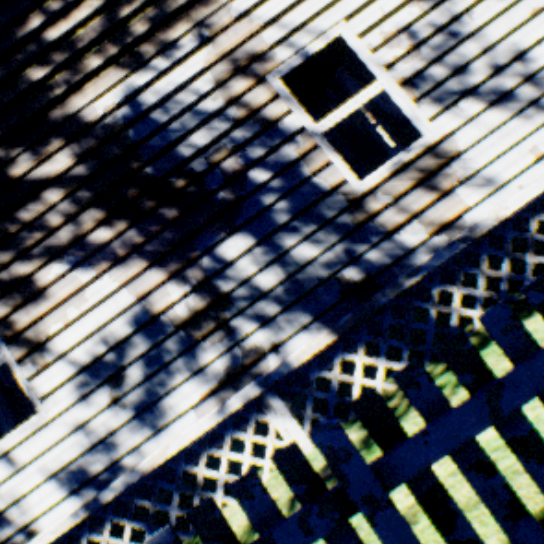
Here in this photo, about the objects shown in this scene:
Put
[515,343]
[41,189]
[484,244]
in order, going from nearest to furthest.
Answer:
1. [515,343]
2. [41,189]
3. [484,244]

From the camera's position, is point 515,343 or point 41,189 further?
point 41,189

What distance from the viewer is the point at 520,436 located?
244 cm

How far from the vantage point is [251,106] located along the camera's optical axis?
626 centimetres

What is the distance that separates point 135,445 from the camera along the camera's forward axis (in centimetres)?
627

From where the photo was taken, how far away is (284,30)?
20.6ft

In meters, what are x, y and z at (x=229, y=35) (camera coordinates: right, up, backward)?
(-0.45, 2.60, -6.23)

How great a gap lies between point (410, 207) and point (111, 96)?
11.1ft

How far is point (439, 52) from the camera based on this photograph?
6384 mm

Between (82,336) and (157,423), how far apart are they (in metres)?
1.18

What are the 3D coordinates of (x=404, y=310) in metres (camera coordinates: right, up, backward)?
(1.28, -0.34, -6.52)

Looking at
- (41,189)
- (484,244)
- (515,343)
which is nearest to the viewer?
(515,343)

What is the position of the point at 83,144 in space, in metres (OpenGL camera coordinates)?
(-2.07, 1.39, -6.15)

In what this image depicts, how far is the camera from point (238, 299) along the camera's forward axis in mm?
6305

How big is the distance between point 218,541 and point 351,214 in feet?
14.4

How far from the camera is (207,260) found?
6.27 metres

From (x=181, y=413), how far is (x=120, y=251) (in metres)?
1.77

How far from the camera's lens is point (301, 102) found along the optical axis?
1395 cm

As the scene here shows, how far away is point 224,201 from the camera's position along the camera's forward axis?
20.6 feet

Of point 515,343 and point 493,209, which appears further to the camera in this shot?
point 493,209

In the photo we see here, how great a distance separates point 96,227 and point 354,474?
4.58m

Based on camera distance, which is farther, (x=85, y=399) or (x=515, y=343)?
(x=85, y=399)

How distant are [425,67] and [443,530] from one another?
5094mm
